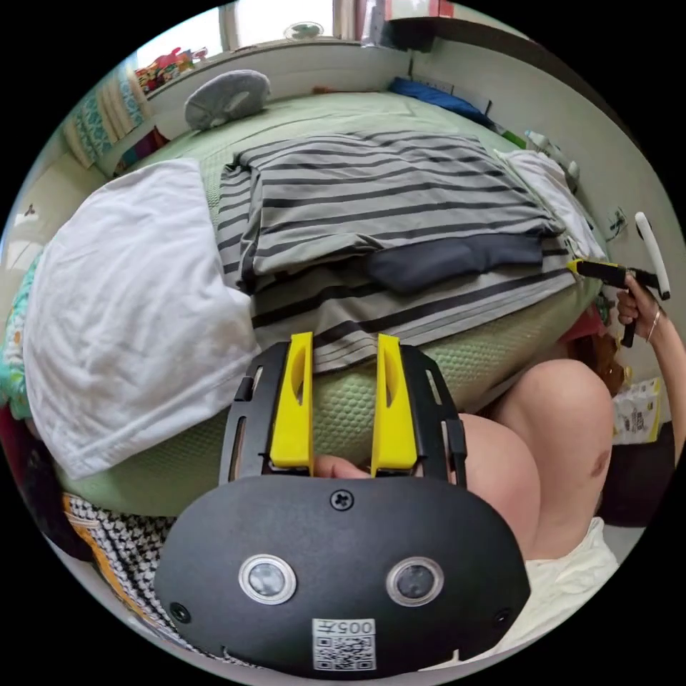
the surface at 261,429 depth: 6.9 cm
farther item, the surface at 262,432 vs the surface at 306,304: The surface at 306,304
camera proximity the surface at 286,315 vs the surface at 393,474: The surface at 393,474
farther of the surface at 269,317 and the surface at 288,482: The surface at 269,317
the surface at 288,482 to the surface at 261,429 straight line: 2.7 cm
